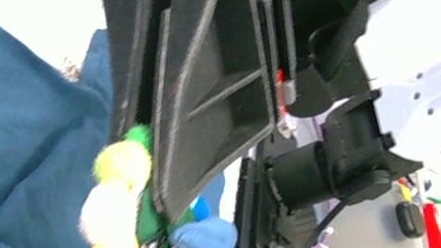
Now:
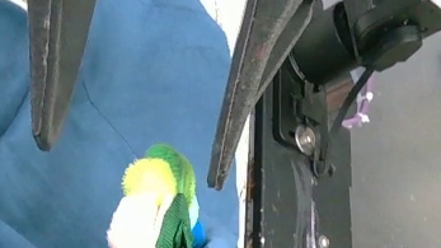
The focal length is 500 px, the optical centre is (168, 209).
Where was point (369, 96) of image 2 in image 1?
[329, 230]
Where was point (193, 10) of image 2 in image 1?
hidden
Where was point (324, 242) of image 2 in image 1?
out of view
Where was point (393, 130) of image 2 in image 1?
out of view
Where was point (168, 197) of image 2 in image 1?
moved
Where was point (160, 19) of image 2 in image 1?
hidden
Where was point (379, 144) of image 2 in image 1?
out of view
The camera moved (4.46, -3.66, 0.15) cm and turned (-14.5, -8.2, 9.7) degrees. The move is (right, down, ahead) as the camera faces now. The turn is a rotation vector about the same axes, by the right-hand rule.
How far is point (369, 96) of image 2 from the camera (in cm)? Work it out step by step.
In image 1: (329, 230)
Lens distortion: small
With the camera's turn undone = (329, 230) rotated by (14.5, 8.2, -9.7) degrees = (409, 63)
Parallax in x = 409 - 369 = 40 px
Pixels from centre = 409 - 168 = 241 px
Depth = (focal length * move right - pixels from centre * move ahead) / parallax = (500 * 4.46 - 241 * 0.15) / 40 = (2230 - 36.15) / 40 = 2193.85 / 40 = 54.8 cm
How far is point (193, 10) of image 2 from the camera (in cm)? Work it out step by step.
In image 1: hidden, so can't triangulate
Depth by eye: about 40.4 cm
